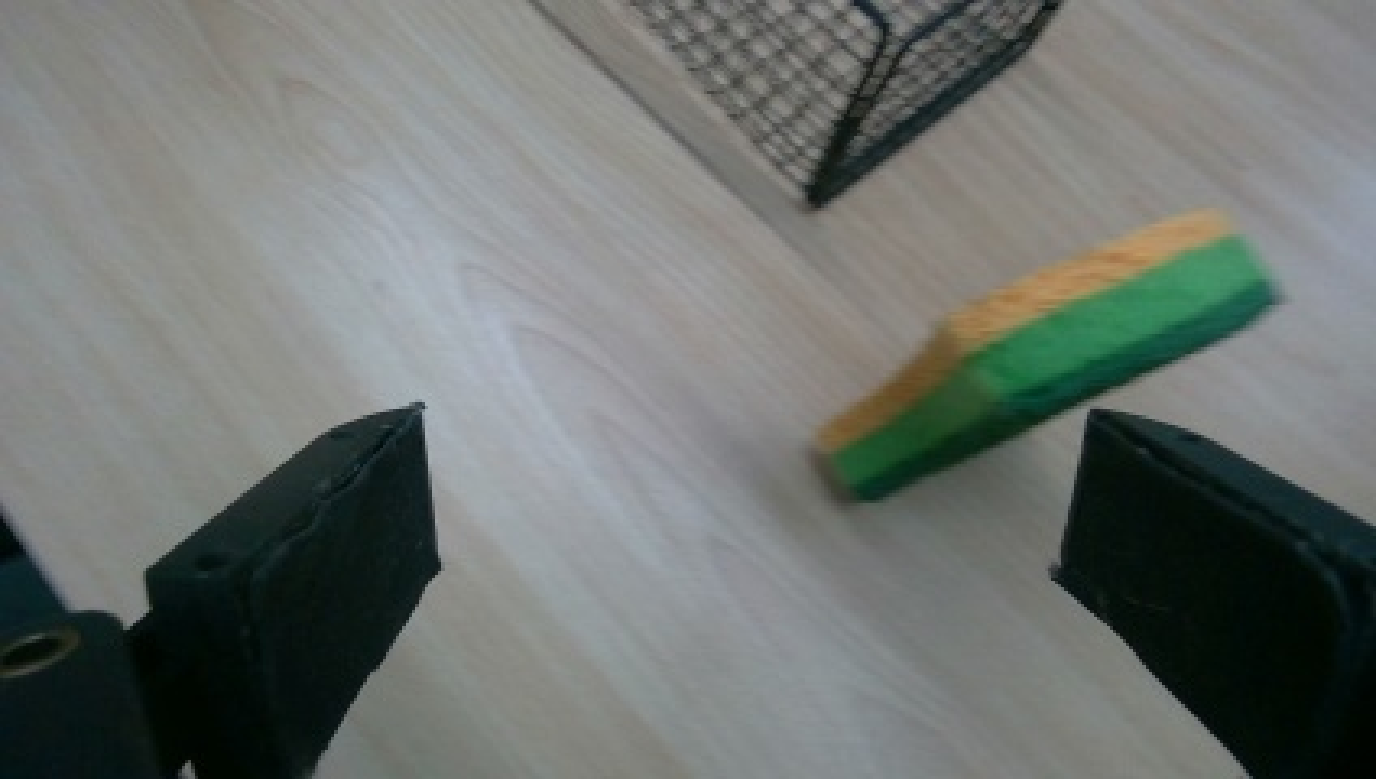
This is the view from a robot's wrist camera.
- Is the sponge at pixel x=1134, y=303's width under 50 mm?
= yes
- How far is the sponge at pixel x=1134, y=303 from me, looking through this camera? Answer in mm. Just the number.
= 134
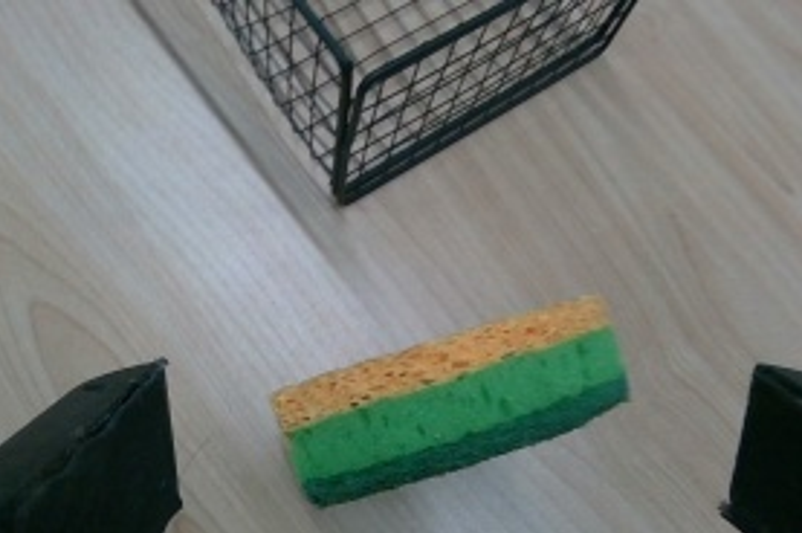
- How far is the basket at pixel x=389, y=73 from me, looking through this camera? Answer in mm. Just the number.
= 170
